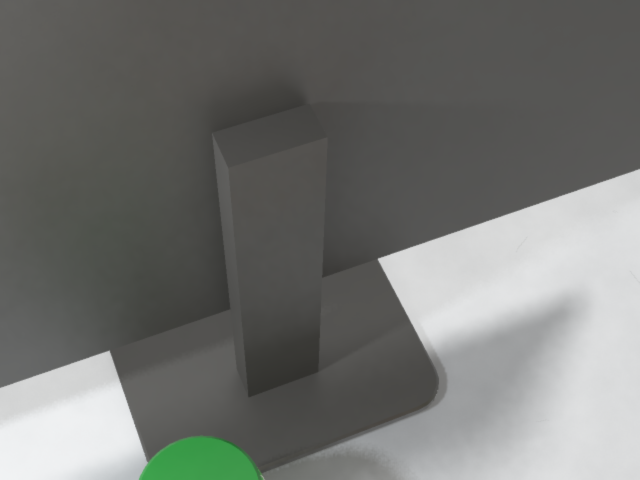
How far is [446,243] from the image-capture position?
83.9cm

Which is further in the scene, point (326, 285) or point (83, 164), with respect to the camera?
point (326, 285)

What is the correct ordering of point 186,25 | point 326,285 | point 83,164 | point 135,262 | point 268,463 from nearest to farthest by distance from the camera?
point 186,25 → point 83,164 → point 135,262 → point 268,463 → point 326,285

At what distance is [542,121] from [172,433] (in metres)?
0.33

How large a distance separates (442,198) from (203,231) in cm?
17.1

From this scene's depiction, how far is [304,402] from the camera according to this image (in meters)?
0.75

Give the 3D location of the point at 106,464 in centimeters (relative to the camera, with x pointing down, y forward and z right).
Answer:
(15.9, 72.8, -15.1)

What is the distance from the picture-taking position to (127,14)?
0.45 meters

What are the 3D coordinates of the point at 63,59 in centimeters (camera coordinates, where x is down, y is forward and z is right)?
(-8.1, 46.0, -11.4)

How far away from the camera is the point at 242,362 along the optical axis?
71.7cm

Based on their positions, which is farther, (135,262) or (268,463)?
(268,463)

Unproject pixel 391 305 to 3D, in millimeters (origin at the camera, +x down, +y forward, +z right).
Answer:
(50, 794, 55)

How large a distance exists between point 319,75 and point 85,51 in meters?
0.13

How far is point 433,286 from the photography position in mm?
816

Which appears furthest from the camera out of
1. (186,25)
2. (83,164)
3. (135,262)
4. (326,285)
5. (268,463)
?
(326,285)

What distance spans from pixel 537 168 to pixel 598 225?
0.17 metres

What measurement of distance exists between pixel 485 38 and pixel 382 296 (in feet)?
0.92

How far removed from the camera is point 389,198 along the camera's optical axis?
66.0 centimetres

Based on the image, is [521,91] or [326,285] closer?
[521,91]

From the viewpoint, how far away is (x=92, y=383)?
76.3 centimetres

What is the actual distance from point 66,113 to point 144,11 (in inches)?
2.62

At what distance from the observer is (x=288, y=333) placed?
69.4 centimetres

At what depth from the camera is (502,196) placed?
0.72 metres
